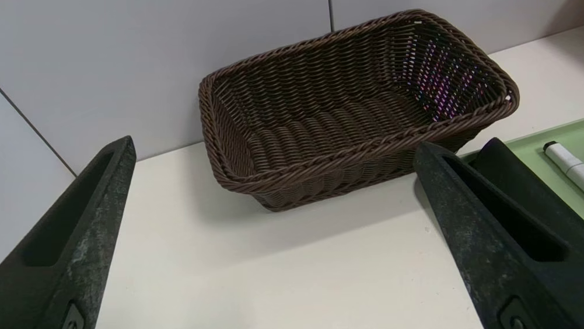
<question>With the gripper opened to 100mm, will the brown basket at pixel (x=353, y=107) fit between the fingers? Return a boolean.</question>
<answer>false</answer>
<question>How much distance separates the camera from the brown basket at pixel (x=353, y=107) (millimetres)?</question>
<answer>506mm</answer>
